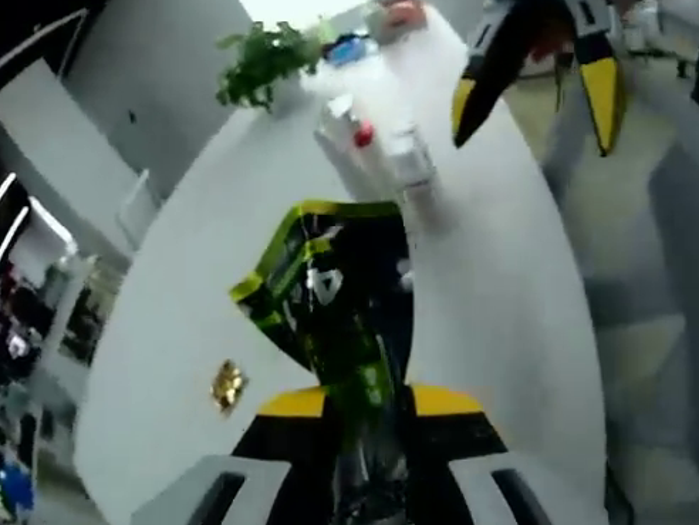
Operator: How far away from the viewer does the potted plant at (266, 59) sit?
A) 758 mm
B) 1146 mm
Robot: A)
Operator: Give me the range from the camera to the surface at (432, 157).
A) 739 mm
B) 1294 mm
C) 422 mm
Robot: C)
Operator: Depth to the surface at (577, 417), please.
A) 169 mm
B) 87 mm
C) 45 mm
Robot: A)
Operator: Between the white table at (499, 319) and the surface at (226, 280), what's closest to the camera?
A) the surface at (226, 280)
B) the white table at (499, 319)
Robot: B)
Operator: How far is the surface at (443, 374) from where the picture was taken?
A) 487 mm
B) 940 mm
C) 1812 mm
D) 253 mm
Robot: D)
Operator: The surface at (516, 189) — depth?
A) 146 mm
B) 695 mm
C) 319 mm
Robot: C)
